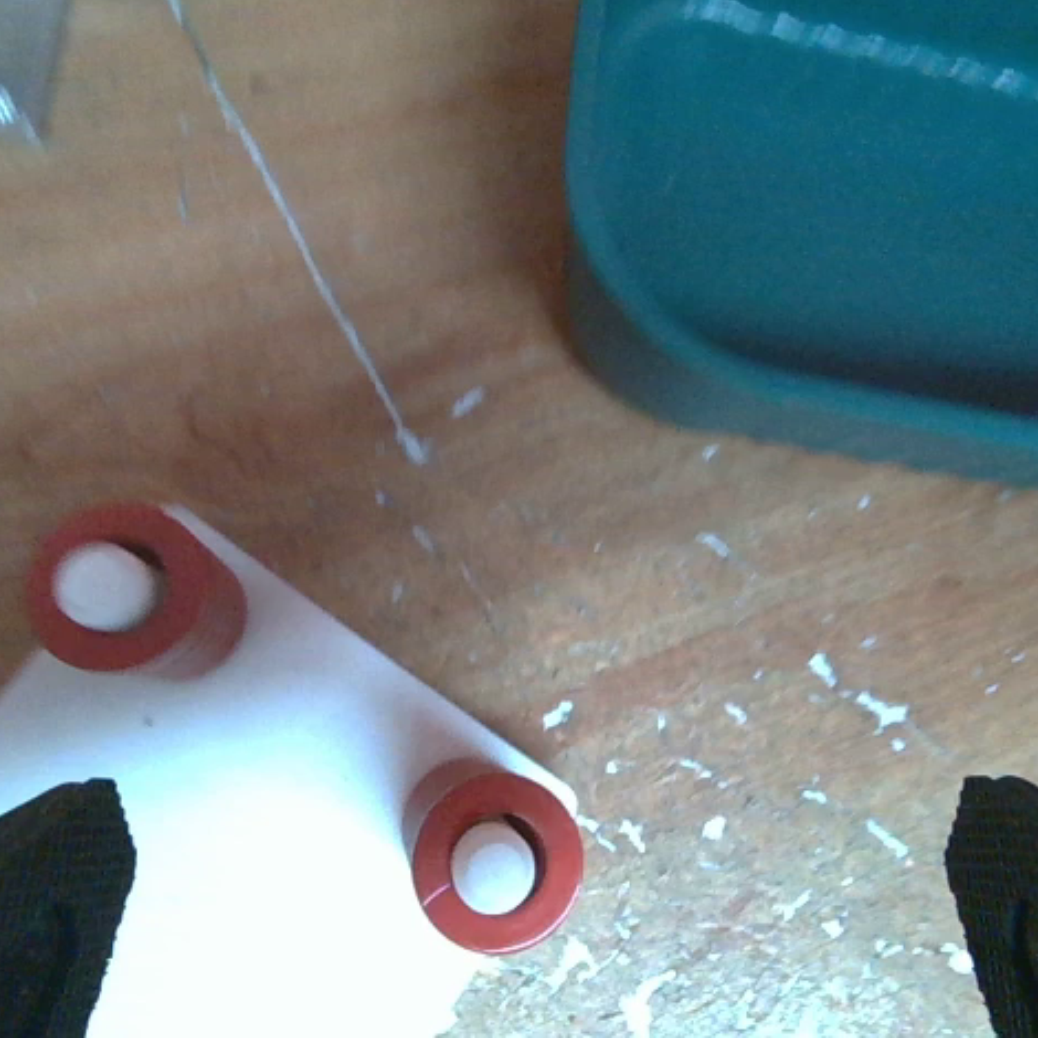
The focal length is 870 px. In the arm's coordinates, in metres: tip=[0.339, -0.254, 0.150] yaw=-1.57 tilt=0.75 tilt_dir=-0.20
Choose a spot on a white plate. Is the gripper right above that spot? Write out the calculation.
White plate: at (252, 840)
Where the gripper would land: (483, 803)
Offset right in the image ≈ -0.046 m
Offset up in the image ≈ -0.010 m
Image right, in the arm's axes = (cos(yaw), sin(yaw)) = (cos(-1.57), sin(-1.57)) = (0.001, -1.000)
Image up, in the arm's axes = (-sin(yaw), cos(yaw)) = (1.000, 0.001)
Move = offset right × image right + offset up × image up = -0.046 × (0.001, -1.000) + (-0.010) × (1.000, 0.001) = (-0.010, 0.046) m
Goal = tip + move = (0.339, -0.254) + (-0.010, 0.046) = (0.329, -0.208) m
Distance to move = √((-0.010)² + 0.046²) = 0.047 m
Lined up (within 0.02 m)? 0.047 ≥ 0.02, so no
